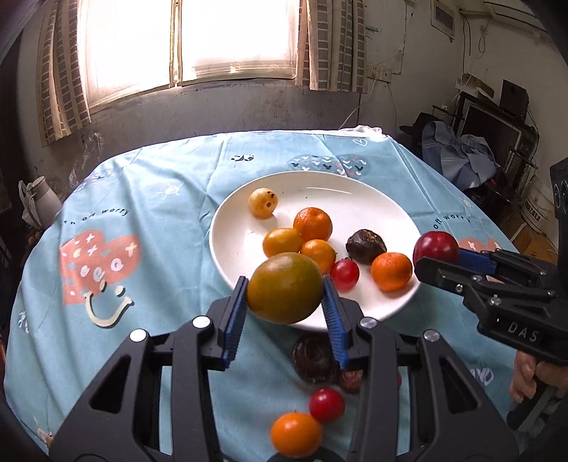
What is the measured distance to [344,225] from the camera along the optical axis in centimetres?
28.8

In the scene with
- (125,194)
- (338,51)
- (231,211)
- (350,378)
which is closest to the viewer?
(350,378)

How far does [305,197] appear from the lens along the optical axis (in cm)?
32.9

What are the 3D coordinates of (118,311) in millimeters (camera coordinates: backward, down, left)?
(-171, 92, 179)

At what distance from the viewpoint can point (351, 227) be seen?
28.4cm

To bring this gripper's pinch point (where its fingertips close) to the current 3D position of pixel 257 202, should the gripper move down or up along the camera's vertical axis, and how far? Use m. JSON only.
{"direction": "up", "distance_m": 0.065}

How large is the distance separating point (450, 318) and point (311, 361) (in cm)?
17.1

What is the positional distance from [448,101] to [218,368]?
5.620 ft

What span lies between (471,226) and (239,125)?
991mm

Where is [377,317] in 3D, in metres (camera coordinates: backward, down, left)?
(-0.160, 0.077, -0.079)

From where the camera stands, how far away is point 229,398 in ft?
0.433

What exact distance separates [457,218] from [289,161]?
33.5cm

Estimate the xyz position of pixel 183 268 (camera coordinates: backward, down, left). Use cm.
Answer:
(-22.2, 4.7, 11.3)

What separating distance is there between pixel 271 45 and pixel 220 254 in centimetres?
100.6

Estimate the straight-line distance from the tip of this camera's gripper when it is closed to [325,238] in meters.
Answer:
0.124

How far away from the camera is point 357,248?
233 mm

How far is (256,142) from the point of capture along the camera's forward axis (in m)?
0.503

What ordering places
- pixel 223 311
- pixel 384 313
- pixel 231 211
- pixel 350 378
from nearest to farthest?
pixel 223 311
pixel 350 378
pixel 384 313
pixel 231 211

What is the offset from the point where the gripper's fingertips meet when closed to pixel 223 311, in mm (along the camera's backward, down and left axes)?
(43, 3, 26)

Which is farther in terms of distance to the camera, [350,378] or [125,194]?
[125,194]

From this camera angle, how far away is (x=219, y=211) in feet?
0.846

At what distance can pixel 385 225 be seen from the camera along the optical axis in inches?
11.11

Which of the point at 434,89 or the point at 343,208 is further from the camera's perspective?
the point at 434,89

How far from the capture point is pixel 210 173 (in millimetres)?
382

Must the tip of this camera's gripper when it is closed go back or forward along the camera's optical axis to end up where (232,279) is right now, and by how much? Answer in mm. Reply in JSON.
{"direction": "forward", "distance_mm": 58}

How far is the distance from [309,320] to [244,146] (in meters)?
0.432

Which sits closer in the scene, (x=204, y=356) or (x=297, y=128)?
(x=204, y=356)
